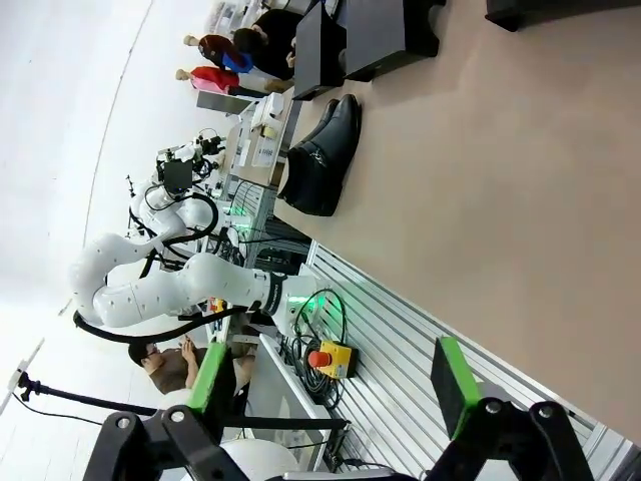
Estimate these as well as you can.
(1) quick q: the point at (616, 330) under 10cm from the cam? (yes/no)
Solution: no
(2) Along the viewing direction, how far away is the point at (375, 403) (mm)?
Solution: It's 722mm away.
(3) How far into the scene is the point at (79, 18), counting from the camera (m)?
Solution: I'd estimate 3.721m.
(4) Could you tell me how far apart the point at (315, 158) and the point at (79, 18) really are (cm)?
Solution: Just about 567.6cm.
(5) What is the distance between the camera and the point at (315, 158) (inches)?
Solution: Somewhere near 28.2in.
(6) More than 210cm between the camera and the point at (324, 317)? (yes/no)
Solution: no
